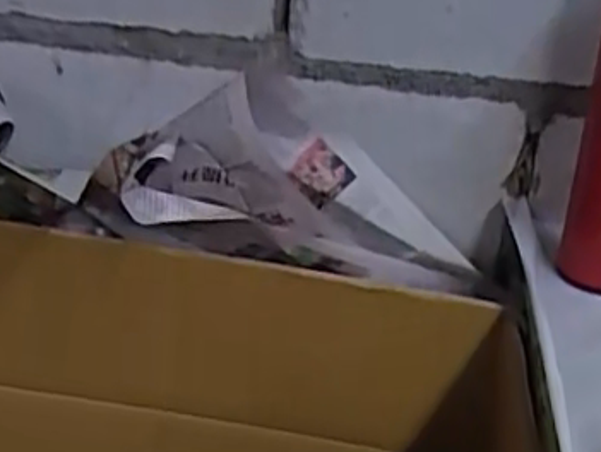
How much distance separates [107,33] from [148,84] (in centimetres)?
5.2

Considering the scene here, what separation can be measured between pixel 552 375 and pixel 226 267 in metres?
0.240

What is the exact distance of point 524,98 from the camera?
75.9 centimetres

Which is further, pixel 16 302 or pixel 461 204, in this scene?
pixel 461 204

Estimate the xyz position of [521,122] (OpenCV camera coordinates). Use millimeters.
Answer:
(177, -83, 775)

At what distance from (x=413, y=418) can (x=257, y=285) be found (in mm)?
180

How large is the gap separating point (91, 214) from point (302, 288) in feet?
0.577

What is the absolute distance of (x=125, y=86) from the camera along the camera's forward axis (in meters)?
0.730

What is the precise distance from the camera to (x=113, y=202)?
72.5 centimetres

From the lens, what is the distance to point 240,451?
0.813m

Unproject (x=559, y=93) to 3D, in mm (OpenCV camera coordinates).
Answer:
(204, -105, 765)

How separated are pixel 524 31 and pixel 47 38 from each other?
15.98 inches

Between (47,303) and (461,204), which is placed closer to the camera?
(47,303)

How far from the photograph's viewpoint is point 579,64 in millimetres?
746

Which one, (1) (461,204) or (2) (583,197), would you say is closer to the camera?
(2) (583,197)

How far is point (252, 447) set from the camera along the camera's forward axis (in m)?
0.809

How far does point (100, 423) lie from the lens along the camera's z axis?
2.637 ft

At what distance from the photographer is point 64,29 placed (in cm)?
73.5

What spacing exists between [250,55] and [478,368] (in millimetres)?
302

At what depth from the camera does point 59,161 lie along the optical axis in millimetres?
782

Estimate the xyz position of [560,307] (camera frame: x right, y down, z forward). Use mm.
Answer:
(189, 59, 701)
